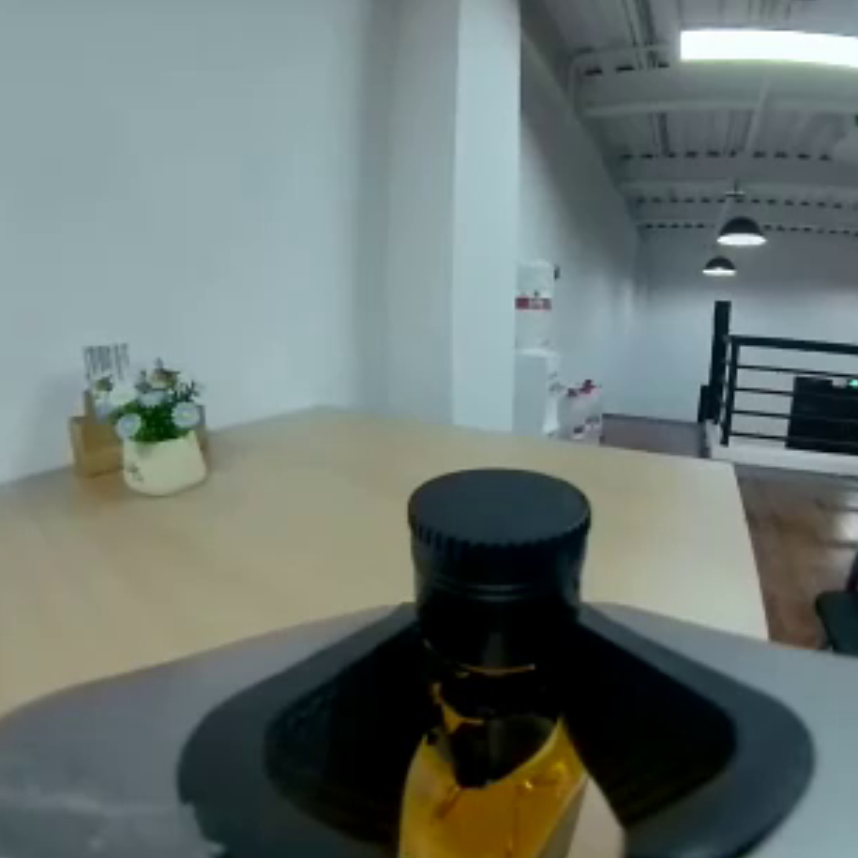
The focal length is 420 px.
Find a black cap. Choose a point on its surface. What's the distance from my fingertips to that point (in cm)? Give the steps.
Where the fingertips would meet: pixel (507, 581), depth ≈ 11.0 cm
Black cap: pixel (496, 538), depth ≈ 8.1 cm
Forward = object depth − fingertip depth = 8.1 − 11.0 = -2.9 cm
Right of the fingertips ≈ -0.4 cm
Down from the fingertips ≈ -2.3 cm
Straight-line distance = √(forward² + right² + down²) = √((-2.9)² + (-0.4)² + (-2.3)²) = 3.7 cm
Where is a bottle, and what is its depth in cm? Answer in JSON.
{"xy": [496, 718], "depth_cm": 8.8}
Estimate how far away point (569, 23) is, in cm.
224.1
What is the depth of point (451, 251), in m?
1.230
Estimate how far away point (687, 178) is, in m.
4.012
